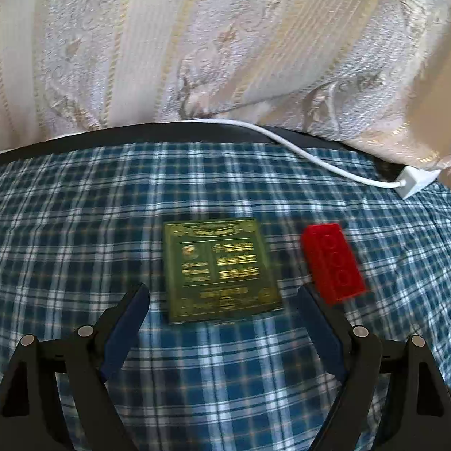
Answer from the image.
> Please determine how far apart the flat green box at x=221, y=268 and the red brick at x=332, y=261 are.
Around 8.4 cm, point to point.
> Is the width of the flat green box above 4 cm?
Yes
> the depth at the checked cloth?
About 13.6 cm from the camera.
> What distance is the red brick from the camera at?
Estimated at 15.2 cm.
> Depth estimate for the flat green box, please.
Close to 13.9 cm.
